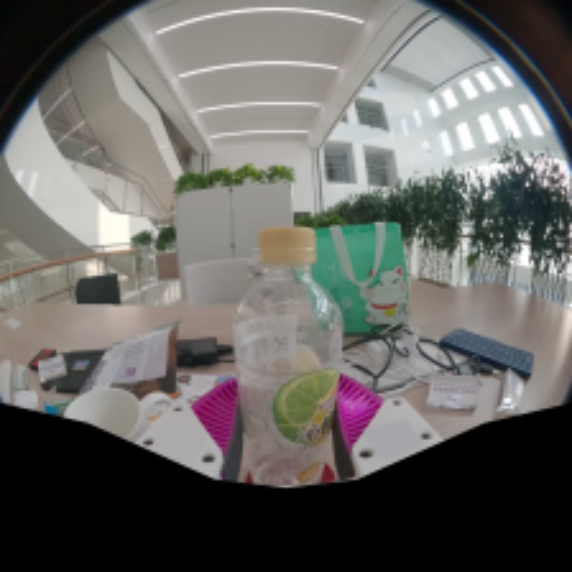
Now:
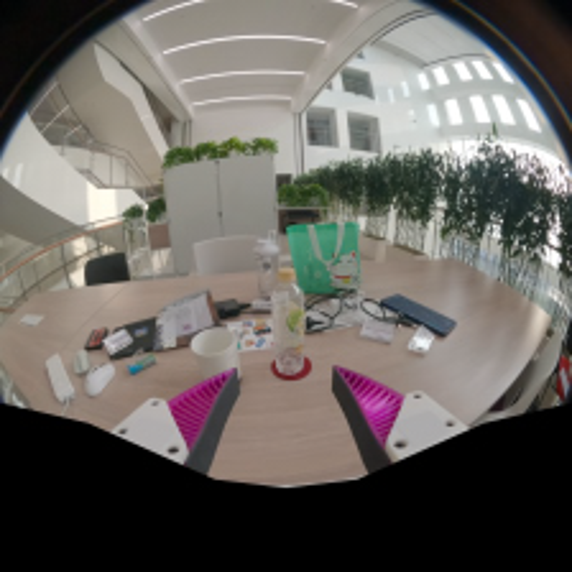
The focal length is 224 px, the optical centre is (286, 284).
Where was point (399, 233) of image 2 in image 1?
[425, 266]
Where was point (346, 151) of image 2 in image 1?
[364, 187]
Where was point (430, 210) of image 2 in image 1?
[456, 237]
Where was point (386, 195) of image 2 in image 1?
[409, 226]
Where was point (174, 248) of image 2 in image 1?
[183, 281]
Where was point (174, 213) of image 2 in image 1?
[184, 241]
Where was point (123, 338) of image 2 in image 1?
[57, 367]
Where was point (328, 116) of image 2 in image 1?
[345, 151]
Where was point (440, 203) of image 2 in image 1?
[465, 227]
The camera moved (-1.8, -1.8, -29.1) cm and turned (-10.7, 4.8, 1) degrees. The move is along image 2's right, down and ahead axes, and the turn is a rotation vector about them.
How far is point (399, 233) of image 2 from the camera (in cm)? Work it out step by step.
Same point in image 1: (425, 266)
Lens distortion: too large to triangulate
Depth by eye ≈ 322.2 cm
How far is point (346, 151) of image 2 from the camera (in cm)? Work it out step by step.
Same point in image 1: (364, 187)
Lens distortion: too large to triangulate
Depth by eye ≈ 620.8 cm
